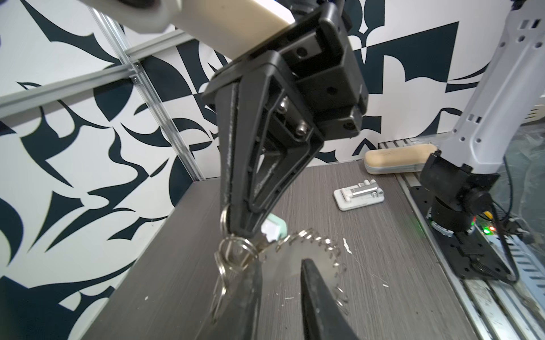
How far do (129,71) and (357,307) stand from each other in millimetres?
814

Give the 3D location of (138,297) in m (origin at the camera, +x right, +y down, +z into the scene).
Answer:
(-0.323, 0.291, 0.436)

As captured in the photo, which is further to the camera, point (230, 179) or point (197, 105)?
point (197, 105)

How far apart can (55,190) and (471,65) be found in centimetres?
103.9

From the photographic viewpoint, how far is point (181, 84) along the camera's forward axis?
2.078ft

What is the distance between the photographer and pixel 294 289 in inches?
14.21

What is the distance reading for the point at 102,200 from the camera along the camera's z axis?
50.2 centimetres

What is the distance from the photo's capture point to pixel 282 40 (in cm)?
10.3

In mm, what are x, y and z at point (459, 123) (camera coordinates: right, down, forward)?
(269, -54, 283)

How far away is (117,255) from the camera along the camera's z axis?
1.685ft

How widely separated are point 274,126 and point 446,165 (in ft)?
1.090

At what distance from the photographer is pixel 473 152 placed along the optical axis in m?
0.267

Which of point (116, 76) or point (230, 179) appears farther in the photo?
point (116, 76)

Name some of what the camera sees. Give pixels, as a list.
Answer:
- keys [258,246]
- keyring [294,247]

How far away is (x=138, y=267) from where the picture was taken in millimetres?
506

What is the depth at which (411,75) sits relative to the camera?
523 millimetres

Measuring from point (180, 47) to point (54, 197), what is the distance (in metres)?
0.469

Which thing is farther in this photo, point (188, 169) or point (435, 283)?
point (188, 169)
